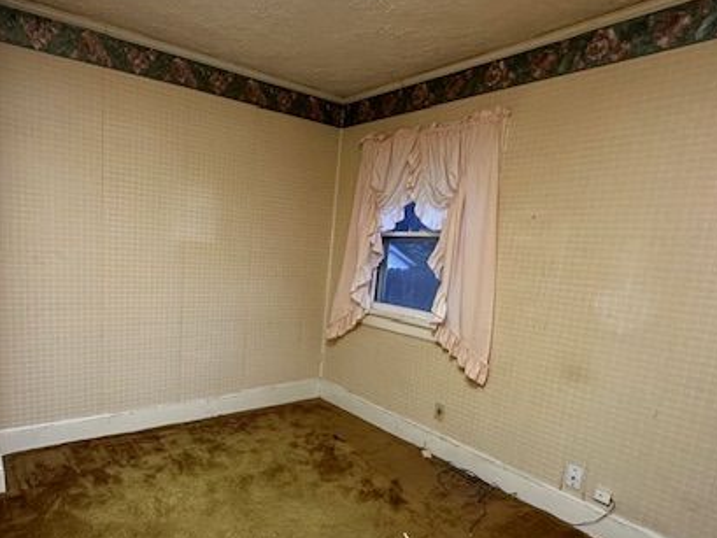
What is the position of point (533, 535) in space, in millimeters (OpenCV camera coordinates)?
(773, 1220, 2188)

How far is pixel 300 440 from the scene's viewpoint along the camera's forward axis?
2873 millimetres

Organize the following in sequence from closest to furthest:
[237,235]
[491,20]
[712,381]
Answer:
[712,381]
[491,20]
[237,235]

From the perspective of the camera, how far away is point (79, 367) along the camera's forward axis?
247 centimetres

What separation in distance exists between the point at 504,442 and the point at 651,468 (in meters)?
0.65

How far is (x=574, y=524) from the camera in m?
2.31

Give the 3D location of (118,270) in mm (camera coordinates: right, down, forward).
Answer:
(-1425, 12, 2601)

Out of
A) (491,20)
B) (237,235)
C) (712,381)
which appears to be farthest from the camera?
(237,235)

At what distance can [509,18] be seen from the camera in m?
2.42

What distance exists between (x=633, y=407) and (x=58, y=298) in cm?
286

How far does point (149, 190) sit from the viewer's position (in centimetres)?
271

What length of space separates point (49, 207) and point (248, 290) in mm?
1343

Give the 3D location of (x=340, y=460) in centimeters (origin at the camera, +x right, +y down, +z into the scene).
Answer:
(-12, 113, 268)

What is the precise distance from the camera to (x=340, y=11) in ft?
7.51

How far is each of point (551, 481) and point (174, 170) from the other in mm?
2670

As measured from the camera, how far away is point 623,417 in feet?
7.34

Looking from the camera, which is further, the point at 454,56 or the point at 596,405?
the point at 454,56

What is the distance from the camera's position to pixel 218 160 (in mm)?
3017

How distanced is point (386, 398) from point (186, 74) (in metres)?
2.42

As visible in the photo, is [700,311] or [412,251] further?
[412,251]

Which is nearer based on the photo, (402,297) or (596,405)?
(596,405)

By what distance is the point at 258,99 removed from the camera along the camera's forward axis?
3196 mm

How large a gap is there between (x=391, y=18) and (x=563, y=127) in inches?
38.1
